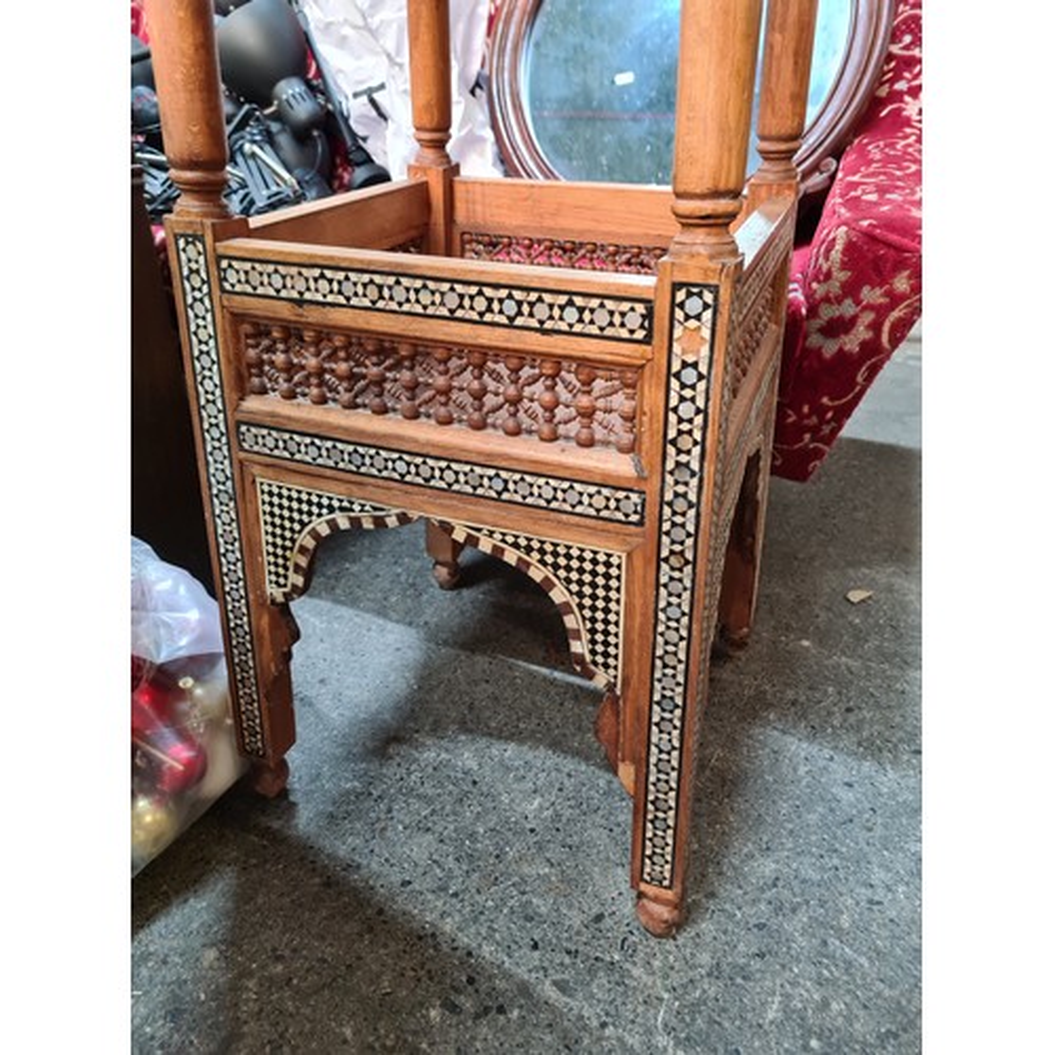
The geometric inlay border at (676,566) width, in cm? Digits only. 2.6
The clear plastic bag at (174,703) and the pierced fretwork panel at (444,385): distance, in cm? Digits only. 36.6
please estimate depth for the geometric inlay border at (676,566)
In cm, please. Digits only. 99.0
